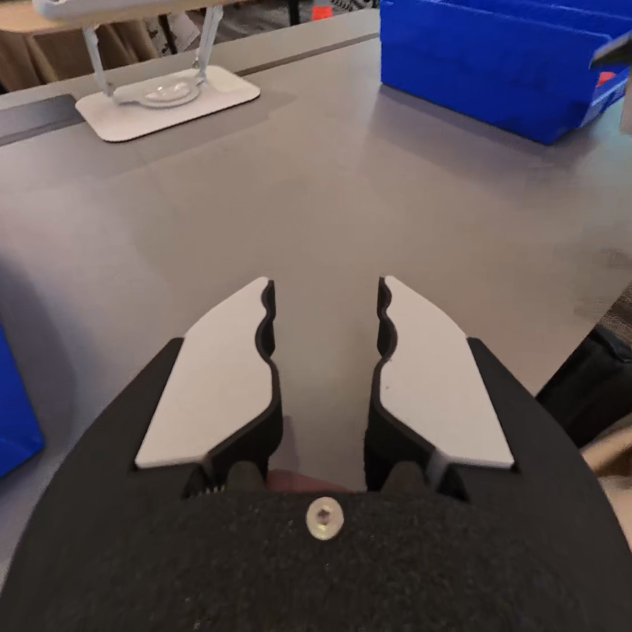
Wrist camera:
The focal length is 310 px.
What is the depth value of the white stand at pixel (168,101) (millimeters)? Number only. 425
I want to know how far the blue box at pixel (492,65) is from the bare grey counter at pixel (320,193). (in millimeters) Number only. 247
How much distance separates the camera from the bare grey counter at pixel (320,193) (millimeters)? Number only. 307
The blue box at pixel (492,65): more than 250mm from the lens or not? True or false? true
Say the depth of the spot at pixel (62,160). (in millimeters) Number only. 364
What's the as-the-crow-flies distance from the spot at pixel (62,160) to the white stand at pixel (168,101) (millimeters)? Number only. 159
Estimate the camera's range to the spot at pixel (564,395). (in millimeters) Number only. 316
